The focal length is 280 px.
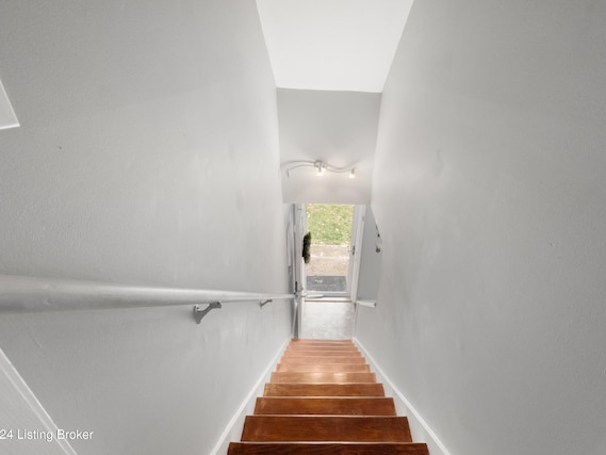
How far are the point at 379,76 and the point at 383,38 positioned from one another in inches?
20.1

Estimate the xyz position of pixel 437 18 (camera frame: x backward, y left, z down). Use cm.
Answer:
(-148, -72, -111)

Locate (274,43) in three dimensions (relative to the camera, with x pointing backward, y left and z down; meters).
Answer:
(-2.43, 0.24, -1.57)

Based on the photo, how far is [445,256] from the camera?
4.09ft

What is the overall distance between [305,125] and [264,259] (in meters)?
1.72

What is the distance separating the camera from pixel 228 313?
1.40 meters

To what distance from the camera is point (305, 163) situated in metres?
3.54

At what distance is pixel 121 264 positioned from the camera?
66 cm

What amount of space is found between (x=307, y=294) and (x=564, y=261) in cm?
443

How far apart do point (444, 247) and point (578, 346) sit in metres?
0.69

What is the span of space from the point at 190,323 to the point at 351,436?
1159 mm

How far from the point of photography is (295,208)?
541 centimetres

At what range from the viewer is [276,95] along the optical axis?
3.12 meters

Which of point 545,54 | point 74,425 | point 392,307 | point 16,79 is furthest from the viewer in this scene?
point 392,307

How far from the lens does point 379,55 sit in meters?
2.51

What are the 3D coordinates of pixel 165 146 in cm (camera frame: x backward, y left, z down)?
(-83, 39, -23)

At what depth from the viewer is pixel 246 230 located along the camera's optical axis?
5.87 ft

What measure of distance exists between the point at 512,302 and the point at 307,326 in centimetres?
547

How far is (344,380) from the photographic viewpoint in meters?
2.46

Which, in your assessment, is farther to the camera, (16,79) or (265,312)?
(265,312)

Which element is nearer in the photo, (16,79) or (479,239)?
(16,79)

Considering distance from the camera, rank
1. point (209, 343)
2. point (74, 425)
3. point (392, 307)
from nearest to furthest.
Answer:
point (74, 425) < point (209, 343) < point (392, 307)
